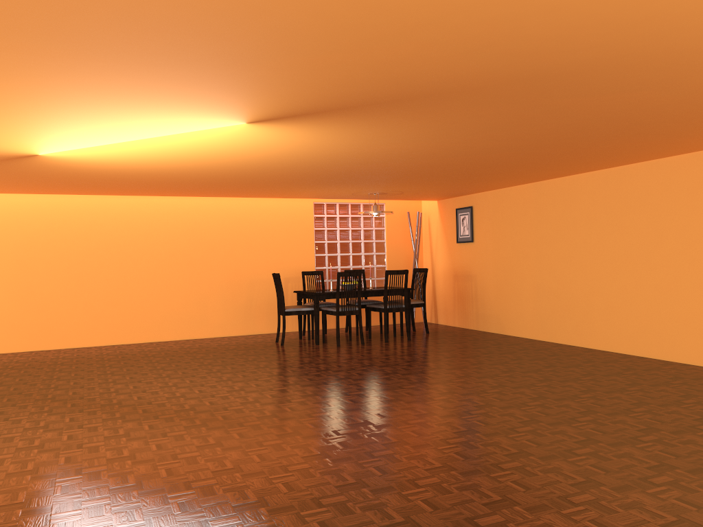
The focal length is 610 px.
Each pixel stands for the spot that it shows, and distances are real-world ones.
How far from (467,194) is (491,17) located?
18.9ft

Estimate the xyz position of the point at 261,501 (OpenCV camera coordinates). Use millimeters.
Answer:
(-348, 920, 2347)

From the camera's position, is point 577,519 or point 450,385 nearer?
point 577,519

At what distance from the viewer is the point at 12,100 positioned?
285 centimetres

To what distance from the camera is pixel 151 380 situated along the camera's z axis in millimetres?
4888

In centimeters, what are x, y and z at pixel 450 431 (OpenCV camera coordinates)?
(52, 89, 322)

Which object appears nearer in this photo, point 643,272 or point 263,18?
point 263,18

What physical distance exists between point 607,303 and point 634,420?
2581mm

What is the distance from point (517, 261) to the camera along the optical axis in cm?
689

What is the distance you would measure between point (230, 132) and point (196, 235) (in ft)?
13.4

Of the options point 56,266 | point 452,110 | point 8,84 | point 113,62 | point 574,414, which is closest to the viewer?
point 113,62

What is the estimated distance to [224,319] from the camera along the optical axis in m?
7.67

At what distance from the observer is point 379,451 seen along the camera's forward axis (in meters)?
2.92

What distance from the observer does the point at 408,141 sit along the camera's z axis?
4092 mm

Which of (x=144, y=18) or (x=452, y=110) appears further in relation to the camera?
(x=452, y=110)

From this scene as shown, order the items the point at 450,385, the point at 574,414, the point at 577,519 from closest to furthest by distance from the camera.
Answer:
the point at 577,519 < the point at 574,414 < the point at 450,385

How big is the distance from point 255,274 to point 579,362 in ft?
13.8

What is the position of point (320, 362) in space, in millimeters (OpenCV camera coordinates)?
(-277, 901, 5529)

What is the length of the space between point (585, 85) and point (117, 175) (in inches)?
156

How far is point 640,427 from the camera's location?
320cm

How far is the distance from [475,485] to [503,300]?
4892 mm

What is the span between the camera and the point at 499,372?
4812mm

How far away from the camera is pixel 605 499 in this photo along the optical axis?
229cm
